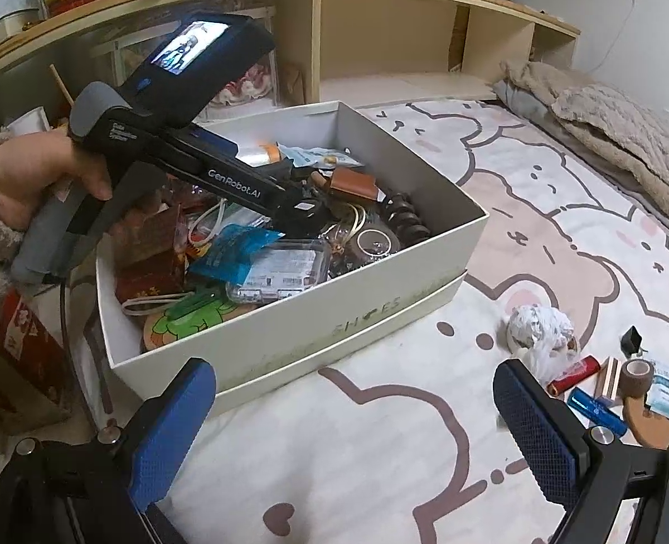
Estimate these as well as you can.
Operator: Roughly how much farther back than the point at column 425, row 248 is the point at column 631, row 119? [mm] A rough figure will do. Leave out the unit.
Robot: 270
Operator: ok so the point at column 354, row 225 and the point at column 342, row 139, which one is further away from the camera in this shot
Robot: point at column 342, row 139
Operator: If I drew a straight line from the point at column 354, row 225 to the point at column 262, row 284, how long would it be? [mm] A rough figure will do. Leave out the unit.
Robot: 93
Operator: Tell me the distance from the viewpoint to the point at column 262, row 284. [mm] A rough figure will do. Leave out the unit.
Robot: 250
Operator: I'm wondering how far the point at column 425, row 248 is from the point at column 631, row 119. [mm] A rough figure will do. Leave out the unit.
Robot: 758
